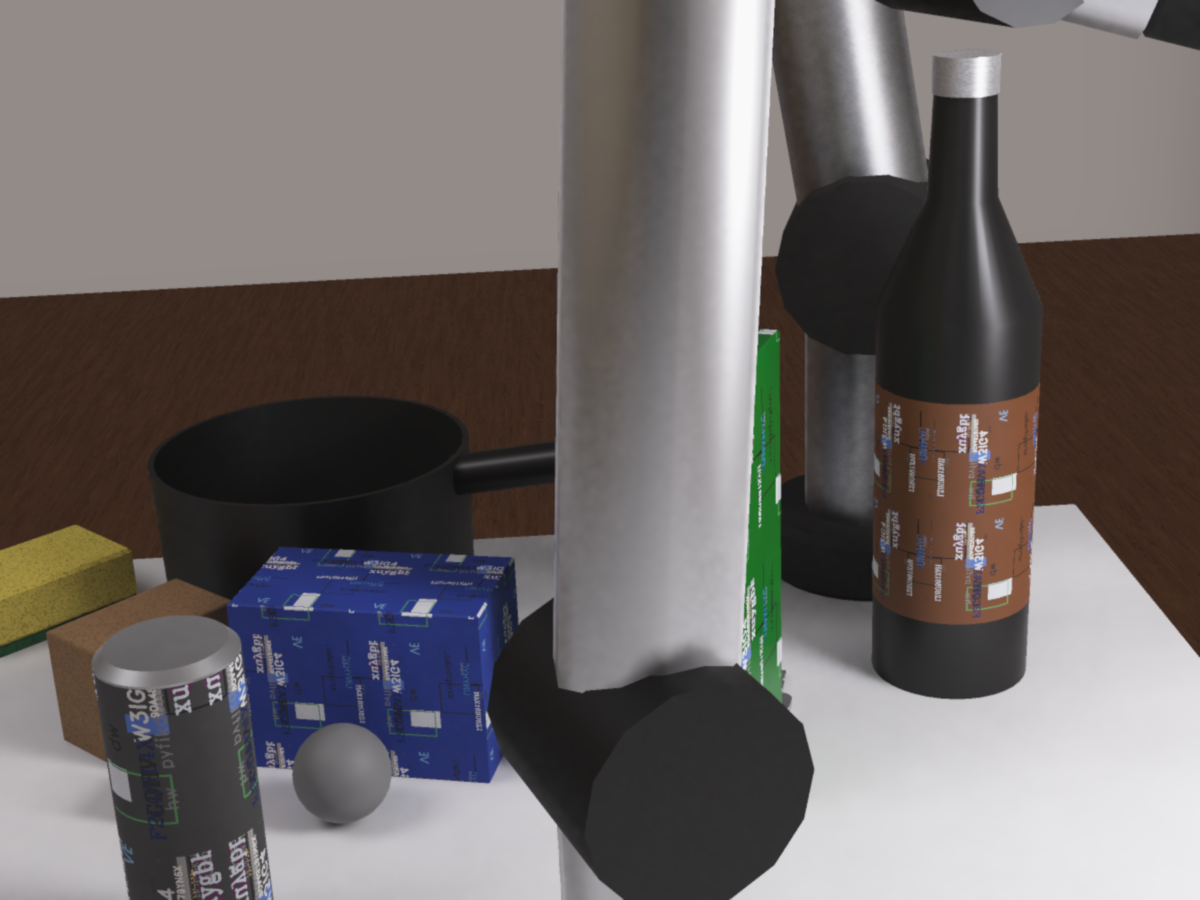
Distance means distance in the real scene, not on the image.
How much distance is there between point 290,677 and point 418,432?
244 millimetres

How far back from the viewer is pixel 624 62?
1.478 ft

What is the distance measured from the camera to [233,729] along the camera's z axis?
63.2 centimetres

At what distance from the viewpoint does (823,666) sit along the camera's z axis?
88.1cm

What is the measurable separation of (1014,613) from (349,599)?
0.315 m

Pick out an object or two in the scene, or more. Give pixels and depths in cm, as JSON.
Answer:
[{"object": "ball", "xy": [342, 773], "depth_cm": 74.0}]

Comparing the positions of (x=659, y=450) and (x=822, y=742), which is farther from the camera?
(x=822, y=742)

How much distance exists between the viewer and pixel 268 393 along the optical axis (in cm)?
438.9

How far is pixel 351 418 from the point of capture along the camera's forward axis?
101.8cm

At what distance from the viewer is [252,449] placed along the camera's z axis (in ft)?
3.314

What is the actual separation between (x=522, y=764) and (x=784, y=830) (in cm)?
8.3

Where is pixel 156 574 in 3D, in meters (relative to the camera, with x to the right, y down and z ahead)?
(-0.259, 0.073, 1.023)

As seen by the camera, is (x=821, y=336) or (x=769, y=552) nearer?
(x=769, y=552)

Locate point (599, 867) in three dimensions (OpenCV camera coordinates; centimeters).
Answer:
(0.0, 11.9, 50.0)

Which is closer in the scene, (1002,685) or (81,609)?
(1002,685)

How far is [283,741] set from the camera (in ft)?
2.632

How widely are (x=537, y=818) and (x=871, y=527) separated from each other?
287 mm

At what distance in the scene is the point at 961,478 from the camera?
2.635ft
